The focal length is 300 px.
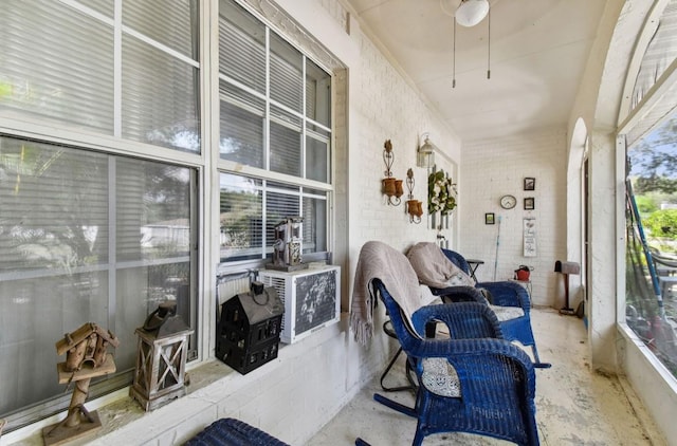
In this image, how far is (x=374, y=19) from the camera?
2.36 m

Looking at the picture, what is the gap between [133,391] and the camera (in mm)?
1060

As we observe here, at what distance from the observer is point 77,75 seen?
979 millimetres

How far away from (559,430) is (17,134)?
288cm

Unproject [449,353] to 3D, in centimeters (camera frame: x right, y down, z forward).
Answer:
(48, 57, 133)

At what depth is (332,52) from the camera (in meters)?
2.02

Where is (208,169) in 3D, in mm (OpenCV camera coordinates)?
(-574, -236, 1338)

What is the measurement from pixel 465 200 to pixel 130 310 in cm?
550

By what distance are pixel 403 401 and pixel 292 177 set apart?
1726 millimetres

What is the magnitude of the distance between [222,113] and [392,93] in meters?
1.98

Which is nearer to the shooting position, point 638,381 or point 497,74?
point 638,381

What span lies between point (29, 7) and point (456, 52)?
2.88 m

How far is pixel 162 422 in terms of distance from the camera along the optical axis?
100 cm

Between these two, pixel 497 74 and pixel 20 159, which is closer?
pixel 20 159

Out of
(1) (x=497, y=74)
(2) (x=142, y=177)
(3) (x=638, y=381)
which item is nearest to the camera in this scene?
(2) (x=142, y=177)

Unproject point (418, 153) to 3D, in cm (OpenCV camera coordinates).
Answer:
(94, -82, 356)

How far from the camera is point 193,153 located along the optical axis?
130 cm

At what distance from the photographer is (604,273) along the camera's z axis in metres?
2.55

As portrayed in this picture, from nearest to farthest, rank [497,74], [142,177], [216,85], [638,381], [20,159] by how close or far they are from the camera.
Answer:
[20,159] < [142,177] < [216,85] < [638,381] < [497,74]

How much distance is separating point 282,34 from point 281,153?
0.72 metres

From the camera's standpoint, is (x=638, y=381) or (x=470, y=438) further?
(x=638, y=381)

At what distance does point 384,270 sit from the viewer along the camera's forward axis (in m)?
1.81

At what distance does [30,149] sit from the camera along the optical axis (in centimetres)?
89
